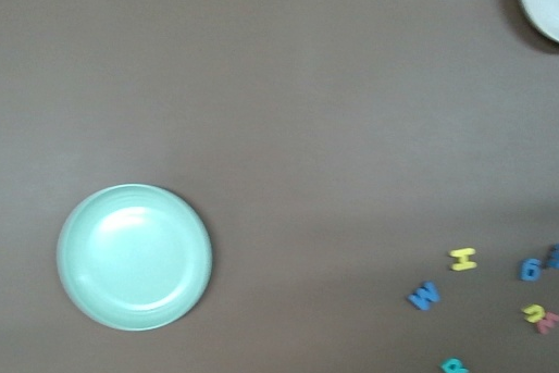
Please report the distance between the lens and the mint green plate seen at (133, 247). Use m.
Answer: 0.586 m
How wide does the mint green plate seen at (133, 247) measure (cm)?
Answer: 20.4 cm
